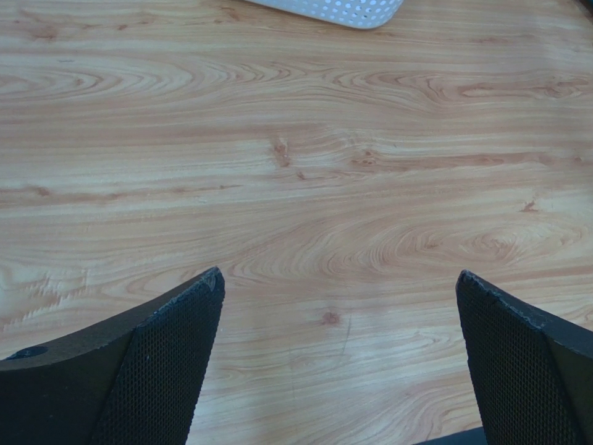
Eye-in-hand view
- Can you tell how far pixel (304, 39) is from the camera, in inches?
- Roughly 18.1 in.
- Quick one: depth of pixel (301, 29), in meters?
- That's 0.465 m.
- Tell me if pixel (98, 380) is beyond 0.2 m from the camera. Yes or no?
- No
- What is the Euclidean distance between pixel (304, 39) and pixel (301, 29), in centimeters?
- It comes to 1.4 cm.
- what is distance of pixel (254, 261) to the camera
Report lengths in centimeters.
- Its depth is about 36.7 cm.
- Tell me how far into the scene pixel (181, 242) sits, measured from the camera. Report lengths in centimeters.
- I'd estimate 36.5 cm.
